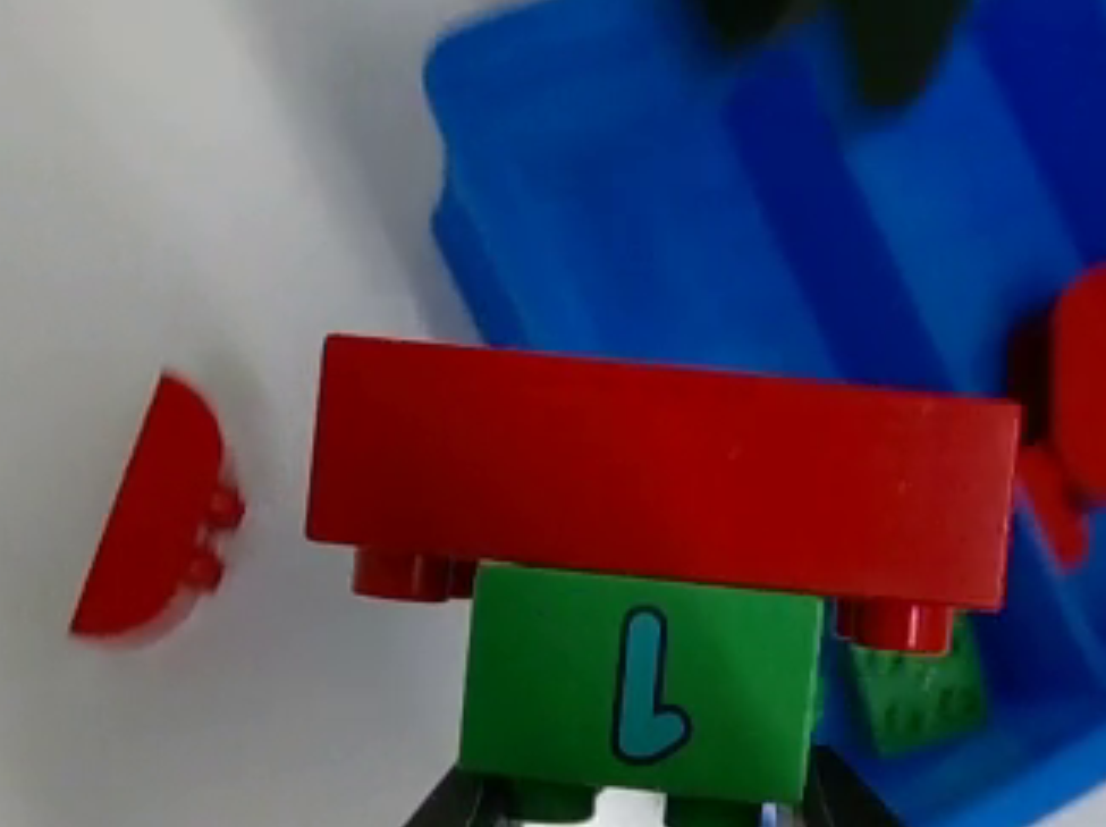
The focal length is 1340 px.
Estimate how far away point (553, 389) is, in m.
0.12
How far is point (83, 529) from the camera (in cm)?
32.0
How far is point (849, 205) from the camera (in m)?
0.32
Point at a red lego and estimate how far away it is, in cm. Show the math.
Pixel: (461, 457)
Opposite edges: (315, 460), (1009, 532)
Apparent span = √((1009 - 315)² + (532 - 460)²) = 698 px
Real span ≈ 6.3 cm
Depth = focal length × real span / apparent span = 1340 × 6.3 / 698 = 12.1 cm
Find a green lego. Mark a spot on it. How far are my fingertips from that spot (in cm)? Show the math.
Where the fingertips would meet: at (652, 779), depth ≈ 14.9 cm
Green lego: at (672, 689), depth ≈ 12.0 cm
Ahead = object depth - fingertip depth = 12.0 - 14.9 = -2.9 cm
Right of the fingertips ≈ 0.2 cm
Down from the fingertips ≈ -1.2 cm
Distance = √(ahead² + right² + down²) = √((-2.9)² + 0.2² + (-1.2)²) = 3.1 cm
